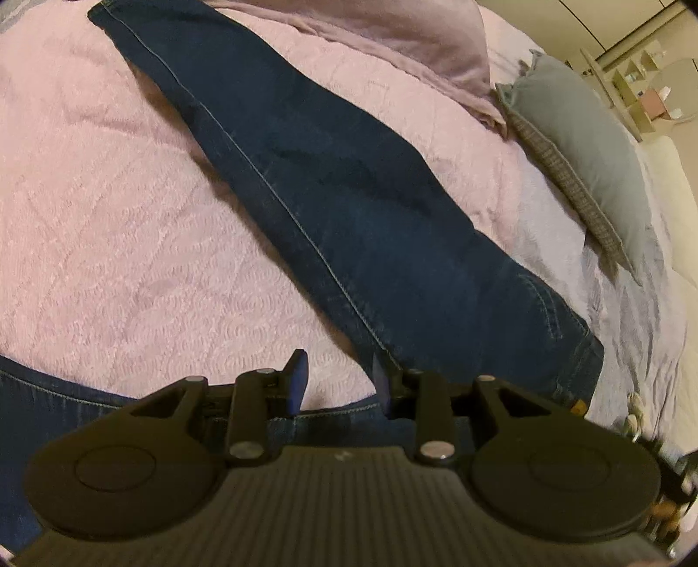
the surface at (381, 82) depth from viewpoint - 33.9 cm
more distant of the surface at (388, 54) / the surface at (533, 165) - The surface at (533, 165)
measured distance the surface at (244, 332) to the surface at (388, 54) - 39.2 cm
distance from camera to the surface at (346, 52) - 33.1 cm
